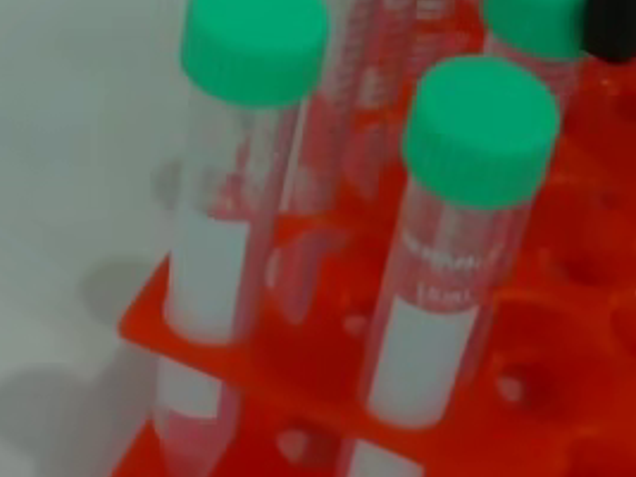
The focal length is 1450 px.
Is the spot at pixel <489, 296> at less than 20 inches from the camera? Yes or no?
Yes
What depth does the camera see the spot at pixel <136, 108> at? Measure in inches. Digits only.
14.6
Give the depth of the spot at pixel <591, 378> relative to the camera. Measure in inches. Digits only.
10.0
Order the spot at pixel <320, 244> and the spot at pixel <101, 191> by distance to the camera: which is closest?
spot at pixel <320, 244>
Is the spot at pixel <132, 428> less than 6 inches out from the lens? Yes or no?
No
